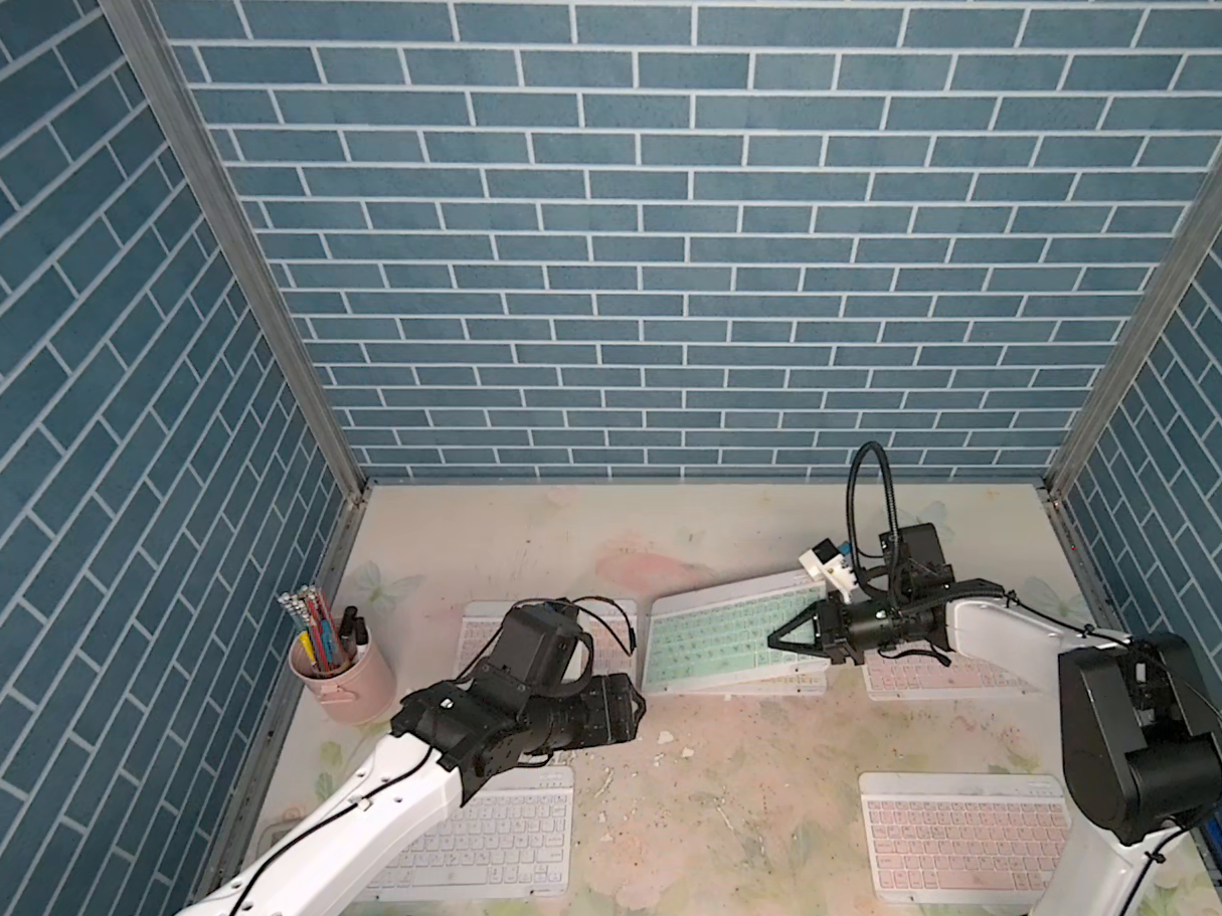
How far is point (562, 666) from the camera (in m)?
0.634
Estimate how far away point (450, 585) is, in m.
1.104
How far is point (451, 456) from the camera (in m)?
1.246
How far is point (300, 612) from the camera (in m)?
0.853
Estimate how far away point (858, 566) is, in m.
0.893
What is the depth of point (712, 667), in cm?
92.0
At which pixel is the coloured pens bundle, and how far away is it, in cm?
(329, 648), 88.4 cm
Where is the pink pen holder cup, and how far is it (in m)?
(362, 693), 0.908 m
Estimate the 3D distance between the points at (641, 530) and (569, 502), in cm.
13.6
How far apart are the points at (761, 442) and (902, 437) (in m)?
0.230
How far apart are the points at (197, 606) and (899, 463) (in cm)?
103.5
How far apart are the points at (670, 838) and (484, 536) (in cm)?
54.7
